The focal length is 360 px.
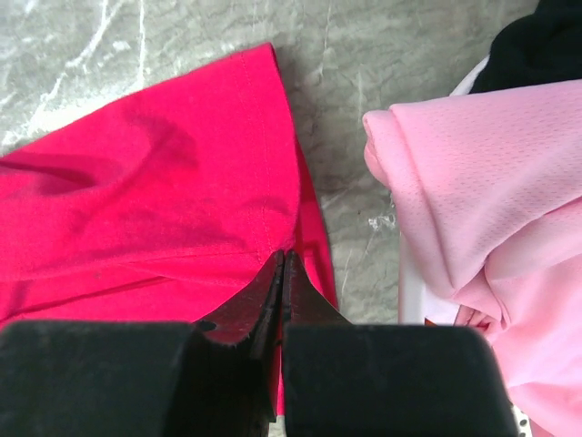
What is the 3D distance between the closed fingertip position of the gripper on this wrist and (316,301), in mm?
58

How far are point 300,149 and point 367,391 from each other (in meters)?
0.18

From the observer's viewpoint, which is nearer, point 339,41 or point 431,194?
point 431,194

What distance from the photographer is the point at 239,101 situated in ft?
0.64

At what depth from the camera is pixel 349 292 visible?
233 mm

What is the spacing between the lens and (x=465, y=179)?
8.5 centimetres

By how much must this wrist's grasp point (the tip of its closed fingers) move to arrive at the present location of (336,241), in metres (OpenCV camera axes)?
(0.029, -0.003, 0.074)

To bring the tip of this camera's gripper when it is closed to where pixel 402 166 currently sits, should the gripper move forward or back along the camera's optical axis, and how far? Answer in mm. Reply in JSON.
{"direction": "back", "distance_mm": 61}

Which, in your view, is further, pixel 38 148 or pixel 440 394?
pixel 38 148

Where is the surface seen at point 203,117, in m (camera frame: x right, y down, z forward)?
(-0.053, -0.055, 0.198)

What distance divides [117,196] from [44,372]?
195 mm

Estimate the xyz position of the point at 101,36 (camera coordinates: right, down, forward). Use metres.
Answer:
(-0.107, -0.098, 0.192)

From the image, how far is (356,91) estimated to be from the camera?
19.7 centimetres

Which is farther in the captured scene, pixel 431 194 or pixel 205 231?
pixel 205 231

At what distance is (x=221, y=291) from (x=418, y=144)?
0.570ft

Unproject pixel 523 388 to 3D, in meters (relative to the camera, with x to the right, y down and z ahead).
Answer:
(0.120, 0.091, 0.188)

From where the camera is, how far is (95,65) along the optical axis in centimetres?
19.6

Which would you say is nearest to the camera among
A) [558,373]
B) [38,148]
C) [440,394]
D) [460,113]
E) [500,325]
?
[440,394]

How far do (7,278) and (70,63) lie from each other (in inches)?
5.34

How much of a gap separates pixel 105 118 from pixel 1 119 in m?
0.07

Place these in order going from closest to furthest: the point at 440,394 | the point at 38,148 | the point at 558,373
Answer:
the point at 440,394, the point at 558,373, the point at 38,148

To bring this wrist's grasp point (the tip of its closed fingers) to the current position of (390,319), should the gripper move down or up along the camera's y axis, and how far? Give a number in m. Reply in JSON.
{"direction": "down", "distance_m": 0.050}

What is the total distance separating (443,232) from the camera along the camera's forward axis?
3.78 inches

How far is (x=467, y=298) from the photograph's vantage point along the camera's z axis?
15.4 cm

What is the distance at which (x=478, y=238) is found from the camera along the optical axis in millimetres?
98

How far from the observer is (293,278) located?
0.366 ft
